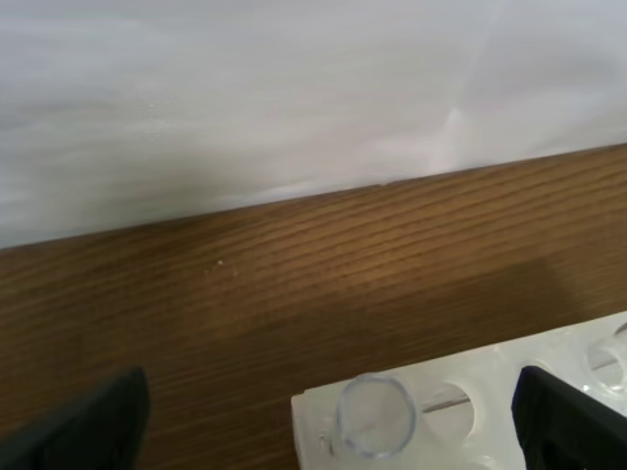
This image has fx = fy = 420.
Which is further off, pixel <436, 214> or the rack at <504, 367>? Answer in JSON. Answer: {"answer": "pixel <436, 214>"}
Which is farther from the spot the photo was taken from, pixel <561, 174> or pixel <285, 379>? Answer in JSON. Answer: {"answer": "pixel <561, 174>"}
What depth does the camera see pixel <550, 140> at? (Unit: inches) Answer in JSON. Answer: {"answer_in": 11.8}
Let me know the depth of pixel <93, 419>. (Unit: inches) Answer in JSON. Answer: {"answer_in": 3.1}
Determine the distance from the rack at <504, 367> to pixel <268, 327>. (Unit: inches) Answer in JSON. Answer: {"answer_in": 5.3}
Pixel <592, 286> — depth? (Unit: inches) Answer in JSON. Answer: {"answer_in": 10.0}
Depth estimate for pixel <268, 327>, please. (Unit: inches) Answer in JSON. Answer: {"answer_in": 9.3}
